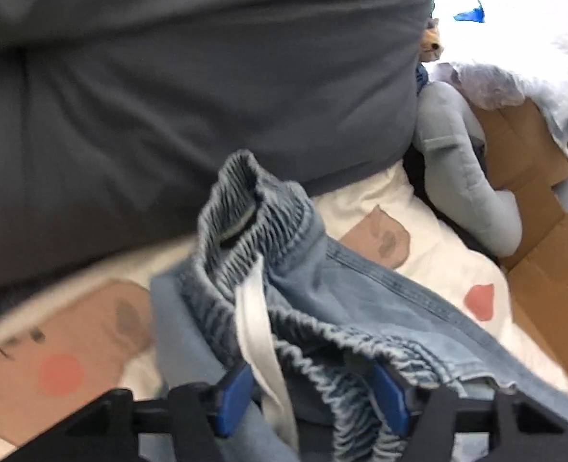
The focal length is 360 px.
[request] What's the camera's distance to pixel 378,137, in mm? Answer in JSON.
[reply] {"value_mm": 412}
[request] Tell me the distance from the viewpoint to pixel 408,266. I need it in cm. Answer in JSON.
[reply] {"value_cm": 41.0}
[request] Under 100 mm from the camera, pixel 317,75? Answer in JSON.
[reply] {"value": false}
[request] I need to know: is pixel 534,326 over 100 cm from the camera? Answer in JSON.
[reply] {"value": false}
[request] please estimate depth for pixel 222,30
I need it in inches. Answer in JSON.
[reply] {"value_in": 9.8}
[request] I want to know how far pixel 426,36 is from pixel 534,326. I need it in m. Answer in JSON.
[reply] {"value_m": 0.581}
